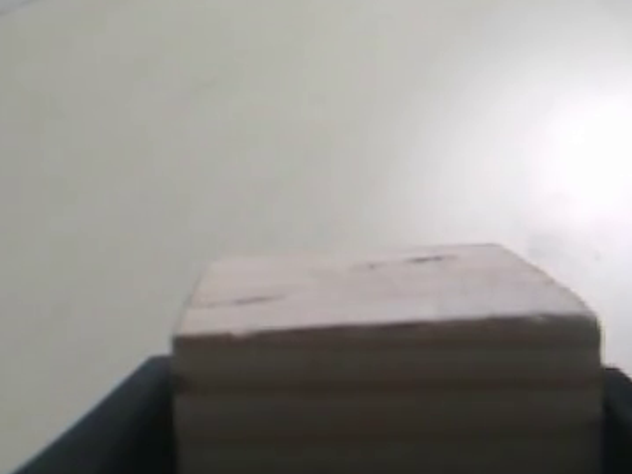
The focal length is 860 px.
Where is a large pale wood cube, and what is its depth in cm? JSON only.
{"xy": [389, 416], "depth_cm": 10.0}
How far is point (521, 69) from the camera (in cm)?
71.9
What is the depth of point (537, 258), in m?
0.55
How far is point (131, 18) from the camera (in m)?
0.63
